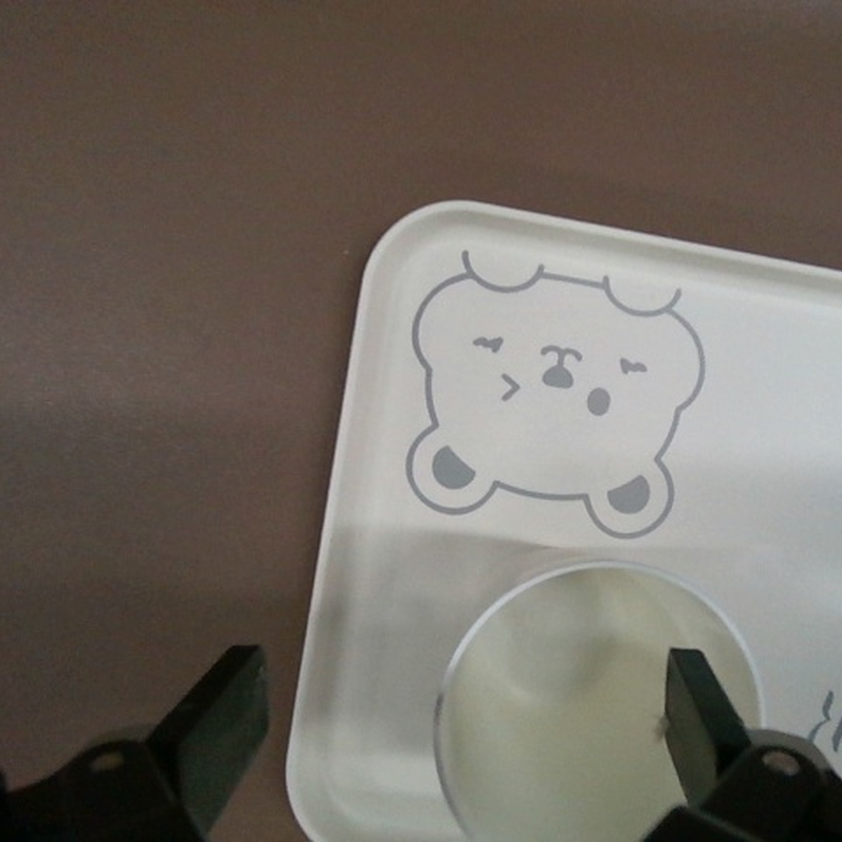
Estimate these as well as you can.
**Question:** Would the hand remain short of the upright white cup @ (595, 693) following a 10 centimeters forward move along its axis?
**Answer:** no

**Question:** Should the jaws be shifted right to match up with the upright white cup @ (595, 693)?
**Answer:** yes

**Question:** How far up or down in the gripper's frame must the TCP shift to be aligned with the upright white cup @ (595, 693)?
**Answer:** down: 3.5 centimeters

